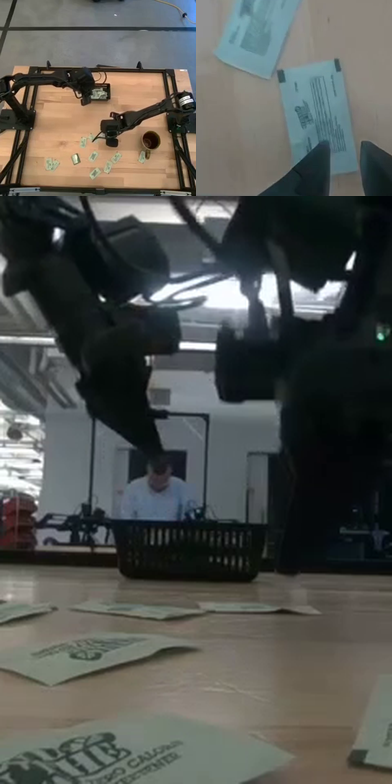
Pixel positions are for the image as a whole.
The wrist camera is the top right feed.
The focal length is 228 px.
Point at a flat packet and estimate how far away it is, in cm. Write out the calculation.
Pixel: (324, 134)
Endpoints: (286, 125), (350, 114)
Apparent size = √((350 - 286)² + (125 - 114)²) = 65 px
Actual size ≈ 3.5 cm
Depth = focal length × actual size / apparent size = 228 × 3.5 / 65 = 12.3 cm
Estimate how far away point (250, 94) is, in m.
0.126
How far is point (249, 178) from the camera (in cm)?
12.5
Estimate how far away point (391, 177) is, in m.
0.071
